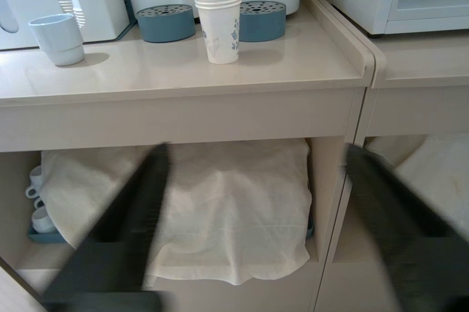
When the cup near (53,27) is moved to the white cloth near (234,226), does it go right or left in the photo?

right

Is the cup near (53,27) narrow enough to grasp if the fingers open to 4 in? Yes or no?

yes

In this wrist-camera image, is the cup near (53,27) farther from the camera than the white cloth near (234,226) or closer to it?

closer

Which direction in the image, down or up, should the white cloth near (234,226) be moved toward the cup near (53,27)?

up

